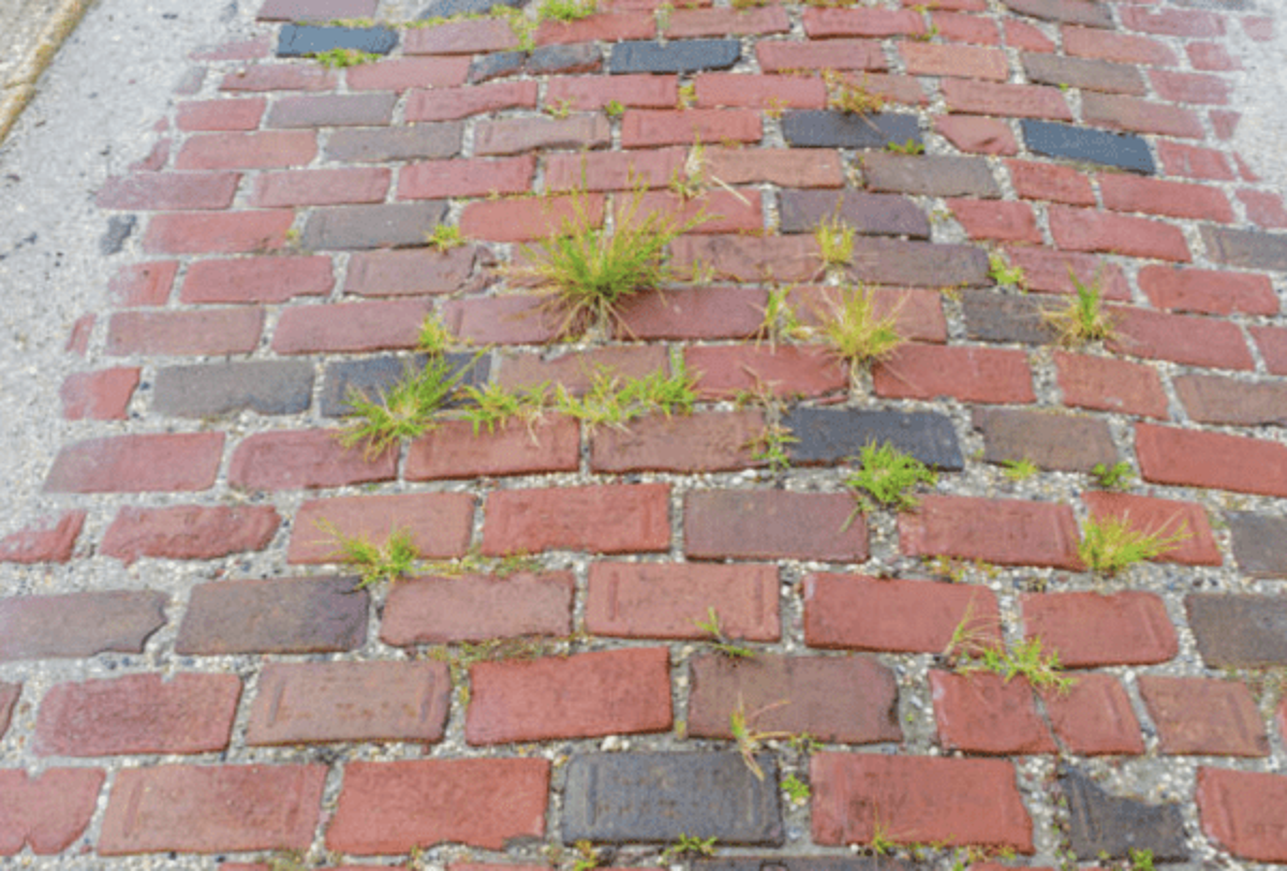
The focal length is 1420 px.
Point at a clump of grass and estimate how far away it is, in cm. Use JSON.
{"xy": [603, 260], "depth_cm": 168.3}
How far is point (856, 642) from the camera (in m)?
1.44
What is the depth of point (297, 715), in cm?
140.8
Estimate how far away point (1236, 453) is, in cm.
160.1
